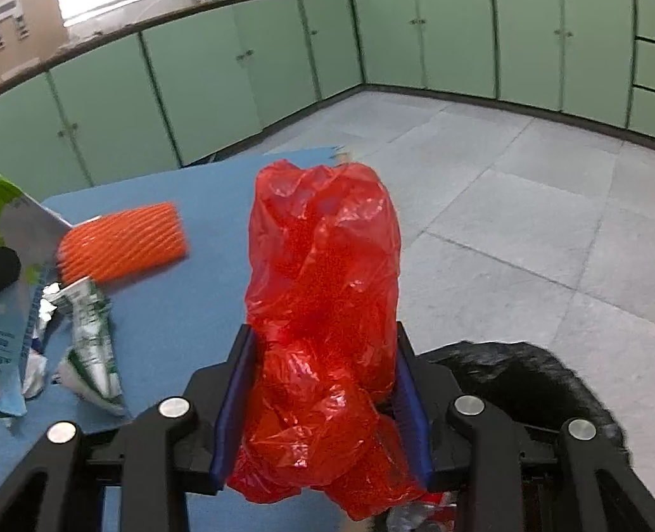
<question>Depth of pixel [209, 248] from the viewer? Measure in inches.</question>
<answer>about 13.9 inches</answer>
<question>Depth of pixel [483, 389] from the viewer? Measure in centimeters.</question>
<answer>about 44.2 centimeters</answer>
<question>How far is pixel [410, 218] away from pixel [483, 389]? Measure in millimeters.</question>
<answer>about 842 millimeters</answer>
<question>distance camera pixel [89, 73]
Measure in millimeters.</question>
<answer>about 1216 millimeters</answer>
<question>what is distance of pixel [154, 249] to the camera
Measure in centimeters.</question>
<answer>about 33.5 centimeters</answer>
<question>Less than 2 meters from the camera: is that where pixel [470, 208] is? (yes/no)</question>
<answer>yes</answer>
